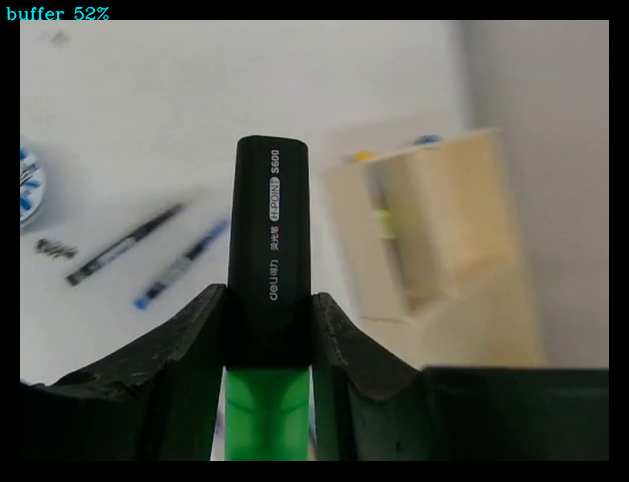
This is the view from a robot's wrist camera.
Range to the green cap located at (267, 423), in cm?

Looks like 13 centimeters.

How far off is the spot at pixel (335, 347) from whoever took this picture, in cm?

About 9 centimeters from the camera.

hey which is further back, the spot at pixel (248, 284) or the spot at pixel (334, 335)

That would be the spot at pixel (248, 284).

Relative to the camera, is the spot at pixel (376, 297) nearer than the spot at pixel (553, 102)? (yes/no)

yes

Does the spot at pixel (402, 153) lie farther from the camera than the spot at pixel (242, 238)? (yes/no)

yes

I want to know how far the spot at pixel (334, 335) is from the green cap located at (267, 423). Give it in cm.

It comes to 5 centimeters.

